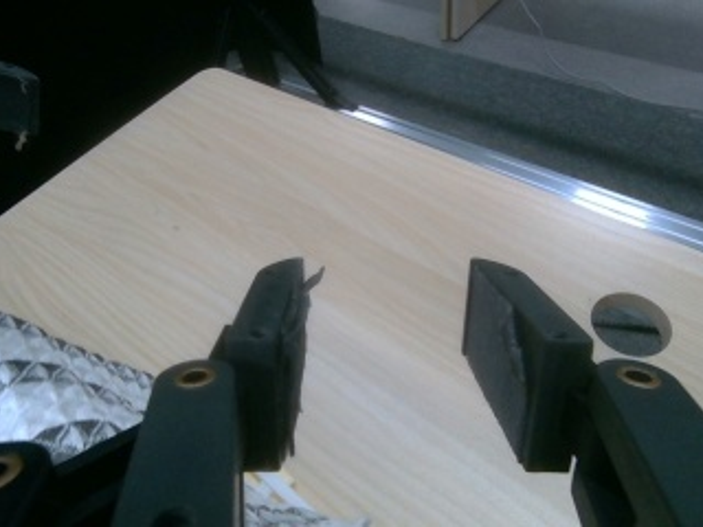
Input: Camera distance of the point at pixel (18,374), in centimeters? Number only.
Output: 14.4
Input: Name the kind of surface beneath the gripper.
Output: It is a light-coloured tabletop with a wood-grain finish.
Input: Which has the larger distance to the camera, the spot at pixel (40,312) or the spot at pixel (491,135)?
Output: spot at pixel (491,135)
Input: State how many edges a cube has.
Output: 12 edges
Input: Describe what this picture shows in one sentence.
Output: Two dark gripper fingers with worn pads are held open above a light wood-grain tabletop, with a shiny silver quilted-looking material at the lower left and a round hole in the table at the right.
